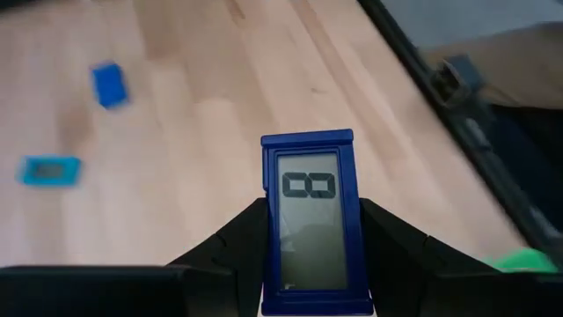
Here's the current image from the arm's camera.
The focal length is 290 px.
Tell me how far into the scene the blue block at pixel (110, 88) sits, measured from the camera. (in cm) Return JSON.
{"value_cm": 38.7}
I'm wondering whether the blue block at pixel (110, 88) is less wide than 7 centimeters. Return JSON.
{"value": true}
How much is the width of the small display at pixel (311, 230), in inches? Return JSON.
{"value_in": 0.8}
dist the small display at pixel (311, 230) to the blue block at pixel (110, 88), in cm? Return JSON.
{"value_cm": 40.3}
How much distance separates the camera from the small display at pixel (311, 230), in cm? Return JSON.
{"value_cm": 9.3}
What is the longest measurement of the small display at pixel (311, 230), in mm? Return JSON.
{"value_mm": 44}
